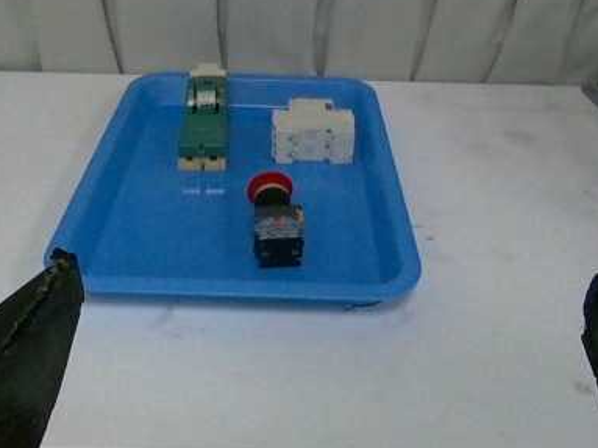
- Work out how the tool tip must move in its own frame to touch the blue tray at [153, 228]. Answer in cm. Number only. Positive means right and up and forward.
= (-10, -25, 33)
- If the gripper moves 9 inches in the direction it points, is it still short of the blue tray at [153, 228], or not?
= Yes.
